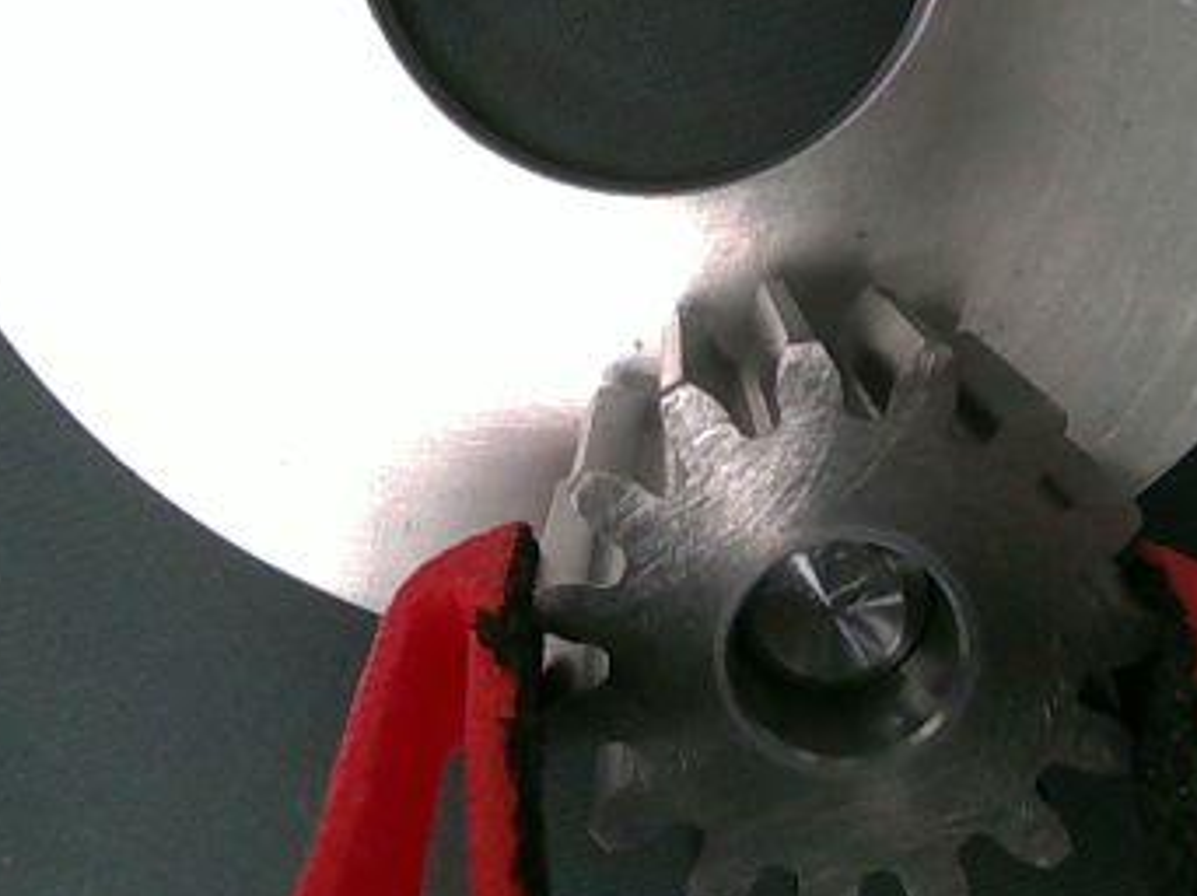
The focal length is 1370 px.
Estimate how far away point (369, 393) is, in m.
0.120
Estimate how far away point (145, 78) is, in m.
0.115
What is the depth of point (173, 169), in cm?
11.7
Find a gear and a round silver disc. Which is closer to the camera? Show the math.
Gear: at (855, 607), depth ≈ 9.4 cm
Round silver disc: at (341, 327), depth ≈ 11.9 cm
Comparison: 9.4 < 11.9
Closer to the camera: gear
